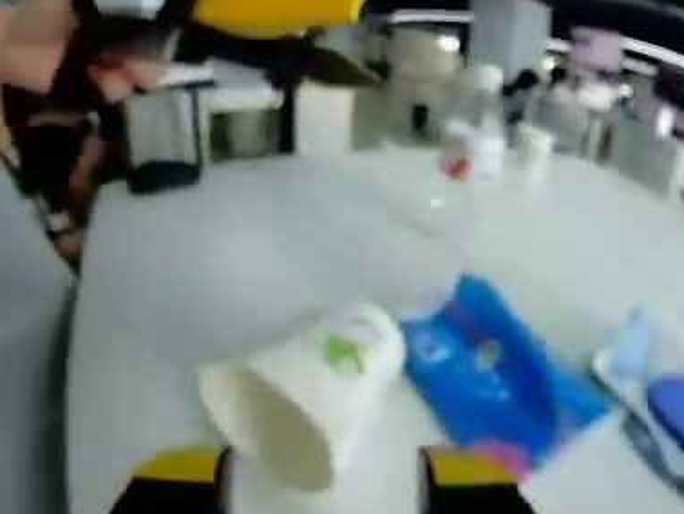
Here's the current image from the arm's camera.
1. how far the tipped white paper cup at pixel <304, 390> from the spot at pixel <529, 489>
A rough figure will do.
13 centimetres
2. what depth is the tipped white paper cup at pixel <304, 390> at
A rough figure will do.
About 13 centimetres from the camera.
3. how far away is the spot at pixel <529, 114> from the spot at pixel <389, 424>
A rough figure will do.
Looks like 290 centimetres.
